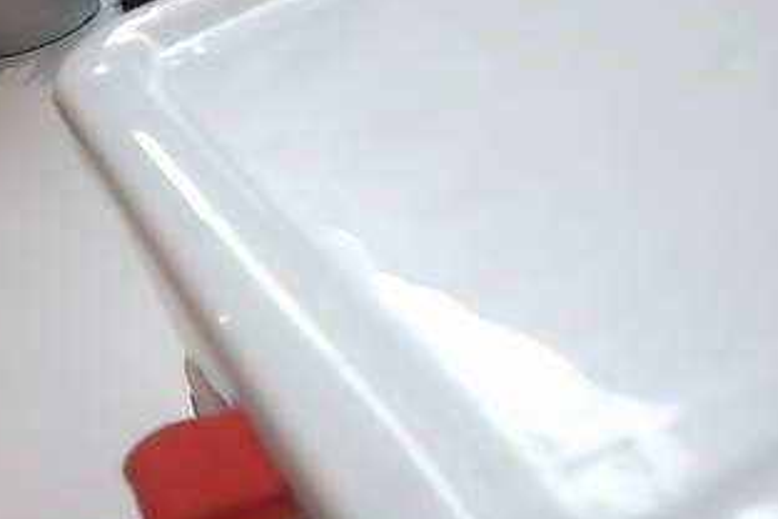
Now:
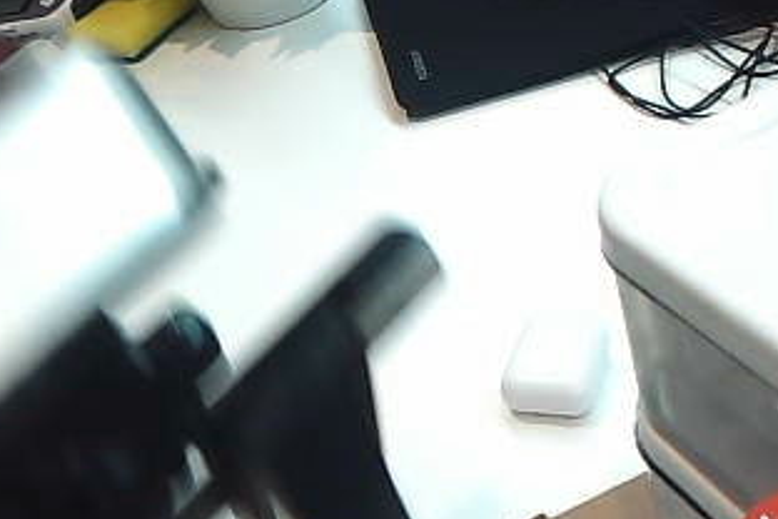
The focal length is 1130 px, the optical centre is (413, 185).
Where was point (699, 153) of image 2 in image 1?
[205, 50]
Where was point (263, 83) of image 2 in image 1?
[10, 112]
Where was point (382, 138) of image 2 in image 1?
hidden
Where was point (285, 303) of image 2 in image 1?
[11, 352]
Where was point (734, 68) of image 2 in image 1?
hidden
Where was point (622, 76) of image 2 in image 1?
hidden
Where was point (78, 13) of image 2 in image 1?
out of view
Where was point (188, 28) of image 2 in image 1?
out of view
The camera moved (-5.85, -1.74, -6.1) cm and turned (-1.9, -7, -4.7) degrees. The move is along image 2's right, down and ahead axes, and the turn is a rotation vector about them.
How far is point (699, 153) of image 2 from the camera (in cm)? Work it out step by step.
Same point in image 1: (205, 50)
Lens distortion: small
Corrected for the turn = (205, 50) rotated by (1.9, 7, 4.7) degrees = (358, 3)
Disparity in x = 358 - 699 = -341 px
Pixels from centre = 358 - 413 = -55 px
Depth = (focal length × move right - pixels from centre × move ahead) / disparity = (1130 × (-5.85) - (-55) × (-6.1)) / (-341) = (-6610.5 - 335.5) / (-341) = -6946 / (-341) = 20.4 cm
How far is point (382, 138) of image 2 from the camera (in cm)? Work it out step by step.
Same point in image 1: hidden, so can't triangulate
Estimated depth ≈ 75.5 cm
